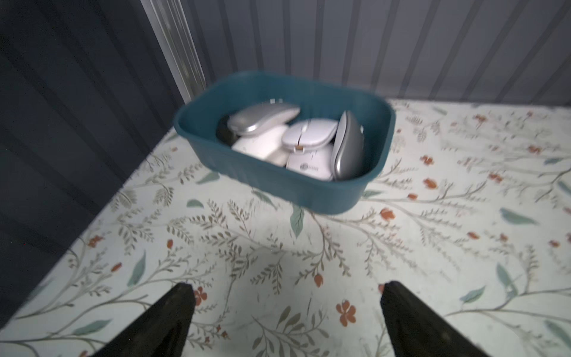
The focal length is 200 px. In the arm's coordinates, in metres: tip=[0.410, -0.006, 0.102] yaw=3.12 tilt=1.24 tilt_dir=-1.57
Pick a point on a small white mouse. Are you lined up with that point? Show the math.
Small white mouse: at (308, 135)
Where the gripper would land if lowered straight down: (292, 328)
Error right in the picture ≈ 0.025 m
Error up in the picture ≈ 0.155 m
Picture right, in the arm's axes = (cos(yaw), sin(yaw)) = (cos(3.12), sin(3.12)) = (-1.000, 0.022)
Picture up, in the arm's axes = (-sin(yaw), cos(yaw)) = (-0.022, -1.000)
Move = error right * picture right + error up * picture up = 0.025 * (-1.000, 0.022) + 0.155 * (-0.022, -1.000) = (-0.028, -0.154) m
Target = tip + move = (0.410, -0.006) + (-0.028, -0.154) = (0.382, -0.160) m
Distance to move = sqrt((-0.028)^2 + (-0.154)^2) = 0.157 m
Lined up (within 0.02 m)? 0.157 >= 0.02, so no
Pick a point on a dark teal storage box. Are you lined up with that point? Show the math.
Dark teal storage box: at (246, 88)
Where the gripper would land if lowered straight down: (292, 328)
Error right in the picture ≈ -0.062 m
Error up in the picture ≈ 0.289 m
Picture right, in the arm's axes = (cos(yaw), sin(yaw)) = (cos(3.12), sin(3.12)) = (-1.000, 0.022)
Picture up, in the arm's axes = (-sin(yaw), cos(yaw)) = (-0.022, -1.000)
Move = error right * picture right + error up * picture up = -0.062 * (-1.000, 0.022) + 0.289 * (-0.022, -1.000) = (0.056, -0.290) m
Target = tip + move = (0.410, -0.006) + (0.056, -0.290) = (0.466, -0.296) m
Distance to move = sqrt(0.056^2 + (-0.290)^2) = 0.295 m
Lined up (within 0.02 m)? 0.295 >= 0.02, so no
